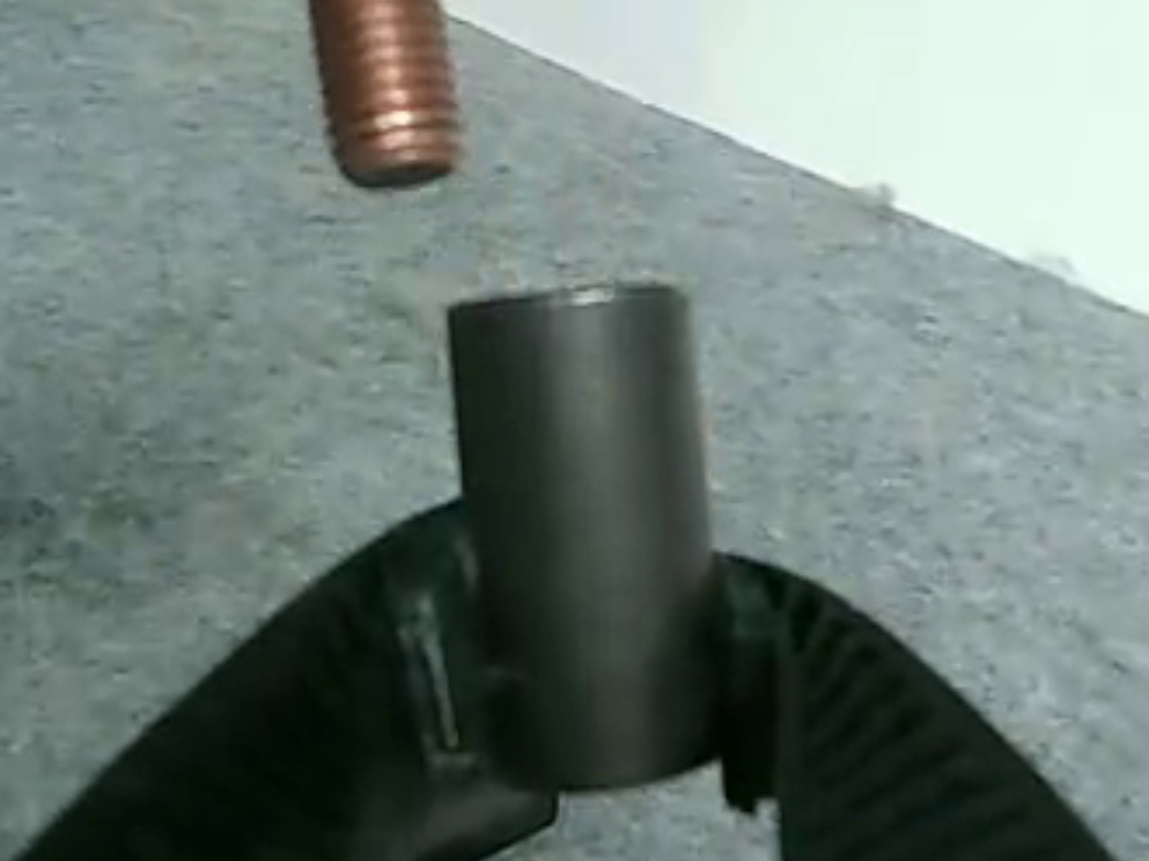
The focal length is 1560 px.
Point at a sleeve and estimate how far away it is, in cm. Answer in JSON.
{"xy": [577, 460], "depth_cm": 12.4}
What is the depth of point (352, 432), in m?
0.36
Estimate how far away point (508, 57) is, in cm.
58.4
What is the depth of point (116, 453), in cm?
34.4
